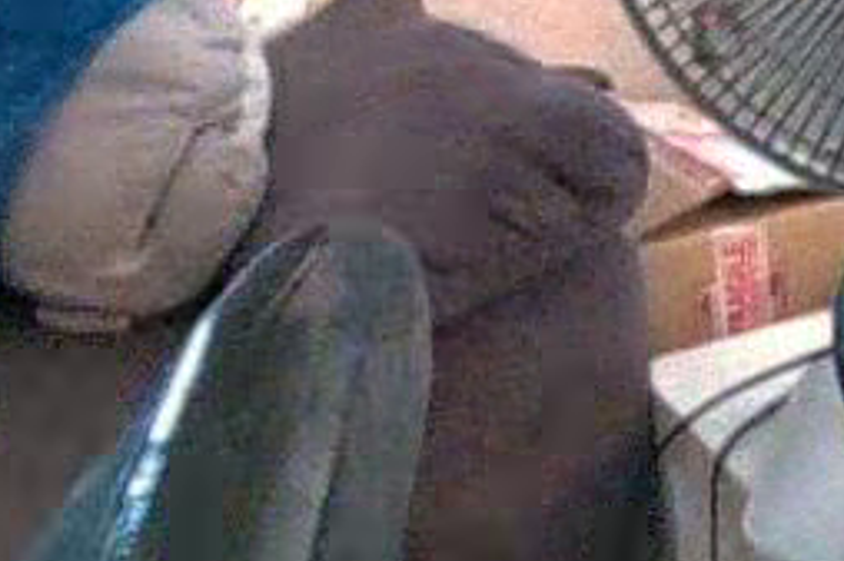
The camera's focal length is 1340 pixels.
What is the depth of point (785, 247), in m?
1.052
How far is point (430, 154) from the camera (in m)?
0.858
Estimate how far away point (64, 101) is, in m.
0.870
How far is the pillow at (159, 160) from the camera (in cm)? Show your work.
Physical size ~ 24.1 cm
Opposite edges: (46, 319), (250, 33)
Apparent size = sqrt((250 - 46)**2 + (319 - 33)**2) = 351 px
Distance = focal length * physical size / apparent size = 1340 * 24.1 / 351 = 92.0 cm
